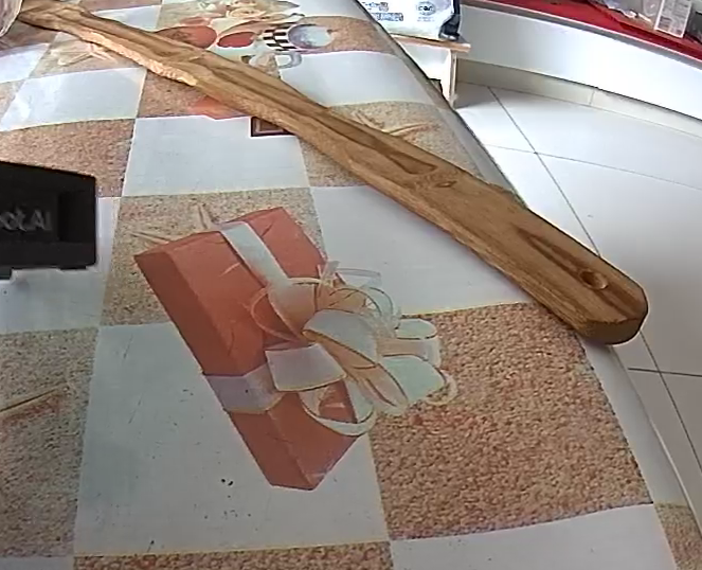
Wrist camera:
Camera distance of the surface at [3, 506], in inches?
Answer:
4.6 inches
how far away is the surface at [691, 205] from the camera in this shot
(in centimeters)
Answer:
156.9 centimeters
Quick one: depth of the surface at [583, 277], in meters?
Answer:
0.184 meters
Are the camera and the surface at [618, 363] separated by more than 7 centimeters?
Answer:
Yes
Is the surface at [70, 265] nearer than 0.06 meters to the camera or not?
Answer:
No
